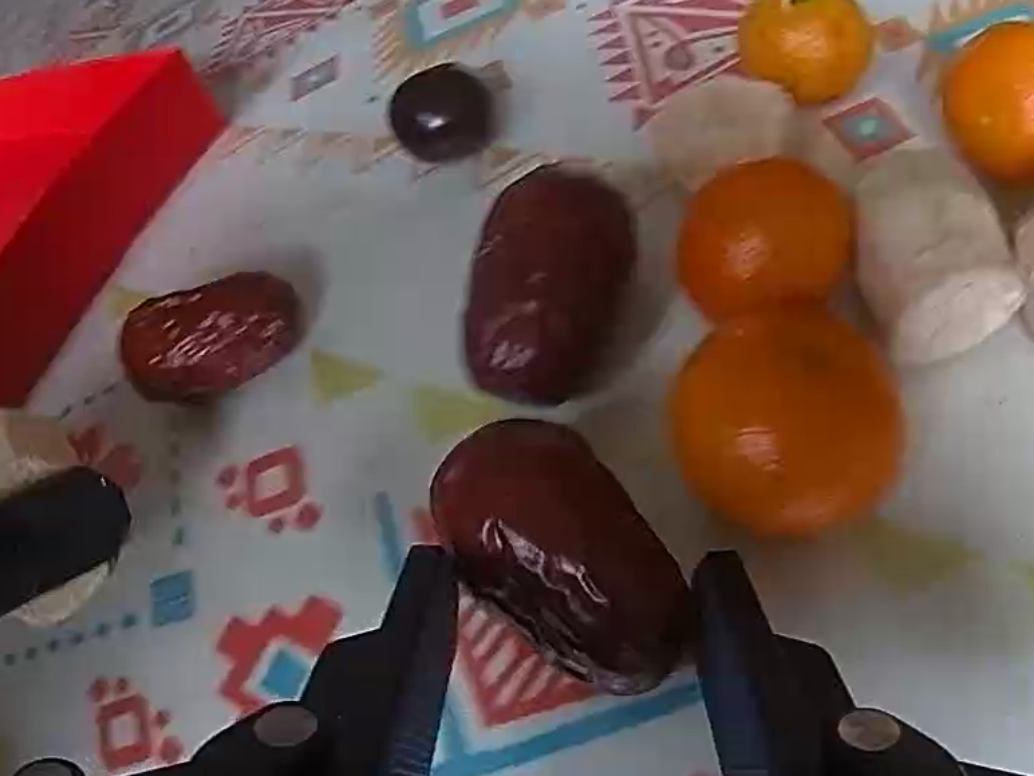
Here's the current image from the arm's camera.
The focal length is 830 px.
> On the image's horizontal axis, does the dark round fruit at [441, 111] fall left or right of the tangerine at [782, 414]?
left
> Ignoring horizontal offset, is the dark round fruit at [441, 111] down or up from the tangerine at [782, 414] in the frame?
up
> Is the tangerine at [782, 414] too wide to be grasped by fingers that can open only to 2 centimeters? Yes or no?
Yes
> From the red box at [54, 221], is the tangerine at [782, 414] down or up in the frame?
down
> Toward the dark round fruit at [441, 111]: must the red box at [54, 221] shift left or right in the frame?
right
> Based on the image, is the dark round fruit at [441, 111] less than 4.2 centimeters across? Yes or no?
Yes
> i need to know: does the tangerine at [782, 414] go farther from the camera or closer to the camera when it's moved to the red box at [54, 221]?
farther
